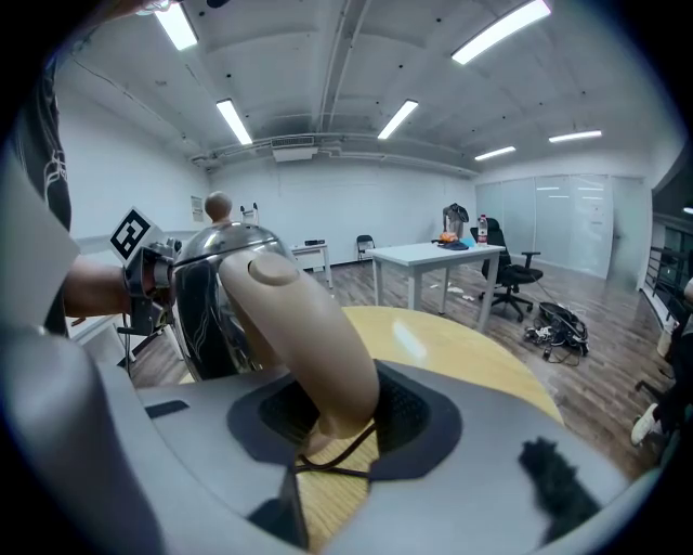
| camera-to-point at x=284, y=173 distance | 11.4 feet |
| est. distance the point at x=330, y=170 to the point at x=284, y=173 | 3.8 feet |
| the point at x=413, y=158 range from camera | 11.7 feet |
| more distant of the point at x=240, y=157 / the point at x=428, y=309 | The point at x=240, y=157 |
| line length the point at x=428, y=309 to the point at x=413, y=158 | 13.1 feet |
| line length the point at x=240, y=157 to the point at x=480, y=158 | 21.0 feet |
